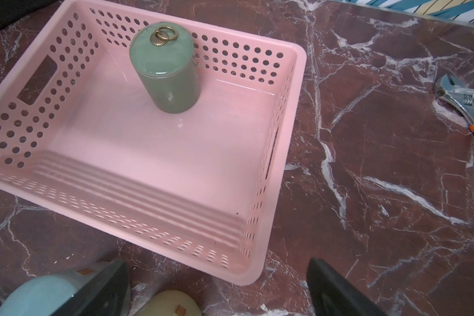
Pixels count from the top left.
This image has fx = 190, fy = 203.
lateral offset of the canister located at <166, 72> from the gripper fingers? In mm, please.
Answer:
Should be 61 millimetres to the left.
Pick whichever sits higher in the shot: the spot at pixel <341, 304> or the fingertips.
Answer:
The fingertips are higher in the shot.
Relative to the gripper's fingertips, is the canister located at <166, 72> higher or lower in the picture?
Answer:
The canister located at <166, 72> is higher in the picture.
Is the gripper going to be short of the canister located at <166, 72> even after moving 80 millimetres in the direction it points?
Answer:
yes
